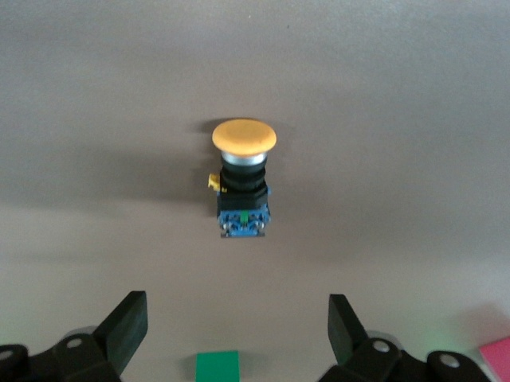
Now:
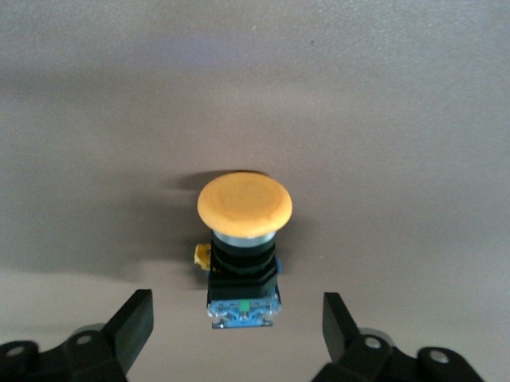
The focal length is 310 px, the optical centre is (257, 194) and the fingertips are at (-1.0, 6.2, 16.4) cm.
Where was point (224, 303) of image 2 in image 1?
[229, 214]
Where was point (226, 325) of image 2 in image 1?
[231, 234]
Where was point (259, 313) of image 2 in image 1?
[254, 224]
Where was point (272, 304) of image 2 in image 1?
[264, 216]
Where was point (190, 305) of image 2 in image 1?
[203, 231]
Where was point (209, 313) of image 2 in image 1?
[218, 223]
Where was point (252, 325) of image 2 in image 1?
[249, 234]
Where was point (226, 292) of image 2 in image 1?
[231, 205]
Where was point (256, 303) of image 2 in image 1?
[253, 215]
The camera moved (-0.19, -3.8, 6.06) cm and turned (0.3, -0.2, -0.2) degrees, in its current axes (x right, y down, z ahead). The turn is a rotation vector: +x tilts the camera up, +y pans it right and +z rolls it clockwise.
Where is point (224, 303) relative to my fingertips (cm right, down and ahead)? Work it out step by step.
Match in image 1: (229, 214)
Lens distortion: small
Corrected for the turn = (229, 214) rotated by (-0.3, 0.2, 0.2) degrees = (230, 216)
Disparity in y = 216 - 303 = -87 px
Pixels from centre = 216 - 194 = 22 px
Depth = (focal length * move down - pixels from centre * move ahead) / disparity = (310 * (-3.8) - 22 * 6.06) / (-87) = (-1178 - 133.32) / (-87) = -1311.32 / (-87) = 15.1 cm
Right of the camera = (x - centre x) * depth / focal length = (224 - 257) * 15.1 / 310 = -1.6 cm
Down from the camera = (y - centre y) * depth / focal length = (303 - 194) * 15.1 / 310 = 5.3 cm
From the fingertips = (right, down, depth) - fingertips = (-1.6, 5.3, 15.1) - (-1.0, 6.2, 16.4) = (-0.6, -0.9, -1.3) cm
Would closing now pinch that exact spot? yes
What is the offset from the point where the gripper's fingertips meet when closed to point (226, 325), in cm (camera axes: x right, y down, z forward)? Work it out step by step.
Match in image 1: (231, 234)
Lens distortion: small
Corrected for the turn = (231, 234) rotated by (-0.3, 0.2, 0.2) degrees = (232, 236)
Disparity in y = 236 - 325 = -89 px
Pixels from centre = 236 - 194 = 42 px
Depth = (focal length * move down - pixels from centre * move ahead) / disparity = (310 * (-3.8) - 42 * 6.06) / (-89) = (-1178 - 254.52) / (-89) = -1432.52 / (-89) = 16.1 cm
Right of the camera = (x - centre x) * depth / focal length = (226 - 257) * 16.1 / 310 = -1.6 cm
Down from the camera = (y - centre y) * depth / focal length = (325 - 194) * 16.1 / 310 = 6.8 cm
From the fingertips = (right, down, depth) - fingertips = (-1.6, 6.8, 16.1) - (-1.0, 6.2, 16.4) = (-0.6, 0.6, -0.3) cm
Would closing now pinch that exact spot? yes
